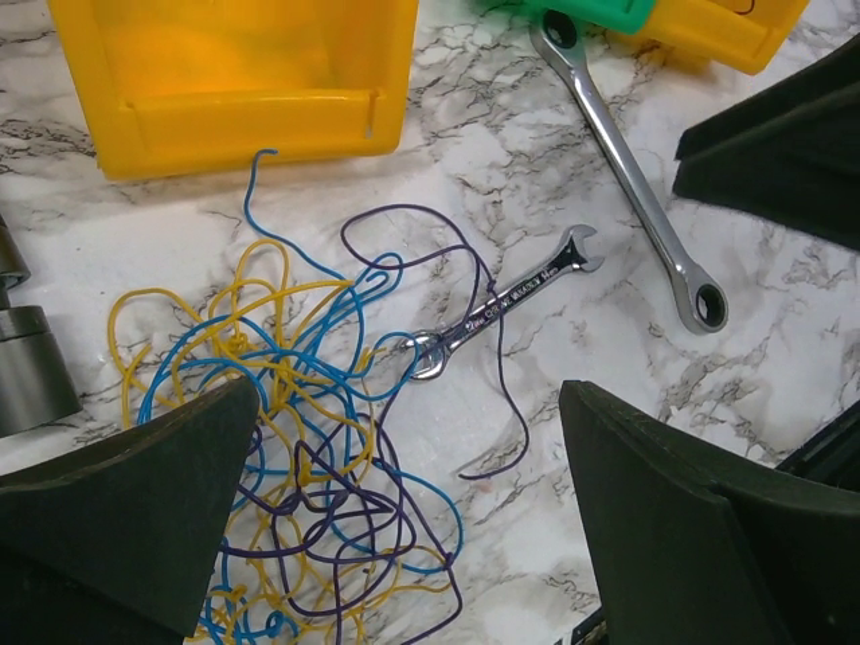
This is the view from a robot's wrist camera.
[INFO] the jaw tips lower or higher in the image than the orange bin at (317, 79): lower
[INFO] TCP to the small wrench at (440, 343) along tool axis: 0.08 meters
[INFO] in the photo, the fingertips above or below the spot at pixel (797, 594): above
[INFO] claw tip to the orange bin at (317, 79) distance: 0.18 meters
